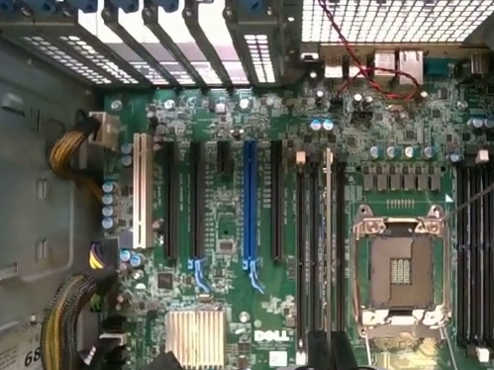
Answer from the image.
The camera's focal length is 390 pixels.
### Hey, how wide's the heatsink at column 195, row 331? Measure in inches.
1.7

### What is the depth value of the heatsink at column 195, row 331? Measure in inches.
11.6

